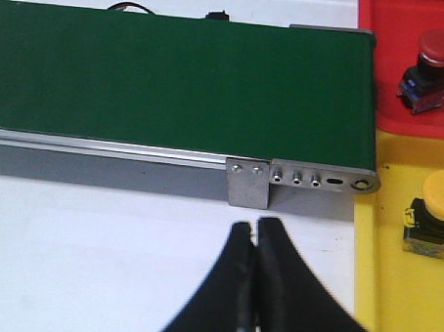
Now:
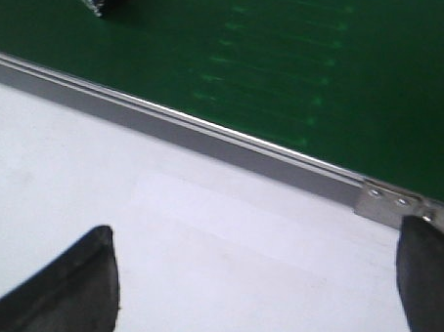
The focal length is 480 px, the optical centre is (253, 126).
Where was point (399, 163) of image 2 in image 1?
[250, 141]
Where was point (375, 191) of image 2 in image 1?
[235, 166]
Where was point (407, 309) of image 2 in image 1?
on the gripper
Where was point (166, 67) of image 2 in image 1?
[50, 102]
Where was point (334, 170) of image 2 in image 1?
[201, 158]
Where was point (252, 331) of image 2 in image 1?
[151, 320]
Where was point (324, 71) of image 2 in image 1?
[184, 88]
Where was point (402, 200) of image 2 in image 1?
[256, 167]
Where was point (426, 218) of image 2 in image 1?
[276, 177]
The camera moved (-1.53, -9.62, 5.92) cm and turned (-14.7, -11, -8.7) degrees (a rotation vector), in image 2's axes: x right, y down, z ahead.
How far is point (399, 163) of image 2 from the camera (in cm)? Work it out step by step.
In image 1: (250, 141)
Lens distortion: small
Without the rotation = (250, 141) rotated by (14.7, 11, 8.7) degrees = (352, 22)
Parallax in y = 22 − 163 = -141 px
Pixels from centre = 22 − 126 = -104 px
Depth = (focal length × move down − pixels from centre × move ahead) / parallax = (480 × (-9.62) − (-104) × 5.92) / (-141) = (-4617.6 − (-615.68)) / (-141) = -4001.92 / (-141) = 28.4 cm
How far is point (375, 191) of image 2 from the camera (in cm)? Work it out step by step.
In image 1: (235, 166)
Lens distortion: small
Without the rotation = (235, 166) rotated by (14.7, 11, 8.7) degrees = (332, 46)
Parallax in y = 46 − 191 = -145 px
Pixels from centre = 46 − 126 = -80 px
Depth = (focal length × move down − pixels from centre × move ahead) / parallax = (480 × (-9.62) − (-80) × 5.92) / (-145) = (-4617.6 − (-473.6)) / (-145) = -4144 / (-145) = 28.6 cm
